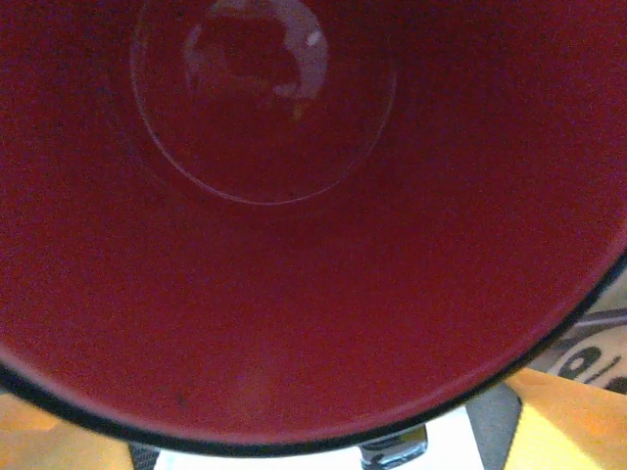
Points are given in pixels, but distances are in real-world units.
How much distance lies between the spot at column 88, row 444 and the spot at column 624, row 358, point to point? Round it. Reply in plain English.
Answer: The Euclidean distance from the spot at column 88, row 444 to the spot at column 624, row 358 measures 19 cm.
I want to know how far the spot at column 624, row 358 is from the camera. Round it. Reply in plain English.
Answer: By my estimate, the spot at column 624, row 358 is 16 cm from the camera.
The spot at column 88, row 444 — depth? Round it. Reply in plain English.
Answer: From the lens, the spot at column 88, row 444 is about 7 cm away.
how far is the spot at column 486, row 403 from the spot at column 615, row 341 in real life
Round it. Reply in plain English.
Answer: The direct distance between the spot at column 615, row 341 and the spot at column 486, row 403 works out to 13 cm.
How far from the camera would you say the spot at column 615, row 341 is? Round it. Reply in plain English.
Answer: The spot at column 615, row 341 has a depth from the camera of 17 cm.
